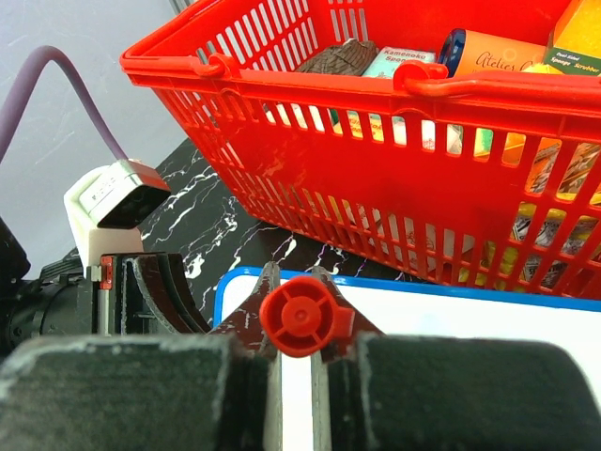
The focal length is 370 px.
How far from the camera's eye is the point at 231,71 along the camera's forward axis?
0.252 metres

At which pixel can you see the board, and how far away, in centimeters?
(451, 329), 19.9 centimeters

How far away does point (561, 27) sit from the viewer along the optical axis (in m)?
0.327

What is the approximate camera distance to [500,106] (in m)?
0.163

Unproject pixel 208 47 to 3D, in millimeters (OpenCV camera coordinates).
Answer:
(-104, -197, 396)

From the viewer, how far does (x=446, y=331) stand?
0.655 feet

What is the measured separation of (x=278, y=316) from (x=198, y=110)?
30.6 cm

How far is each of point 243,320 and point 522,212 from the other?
0.694 ft

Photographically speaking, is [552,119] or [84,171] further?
[84,171]

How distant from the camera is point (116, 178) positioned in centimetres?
22.2

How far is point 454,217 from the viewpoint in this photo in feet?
0.858

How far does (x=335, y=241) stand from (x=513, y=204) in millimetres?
211

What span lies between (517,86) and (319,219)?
0.245 m

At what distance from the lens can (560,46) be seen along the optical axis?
32.3cm

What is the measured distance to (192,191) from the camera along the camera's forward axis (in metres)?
0.582

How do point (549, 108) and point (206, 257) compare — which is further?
point (206, 257)

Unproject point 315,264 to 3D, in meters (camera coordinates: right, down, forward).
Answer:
(0.012, 0.040, 0.426)
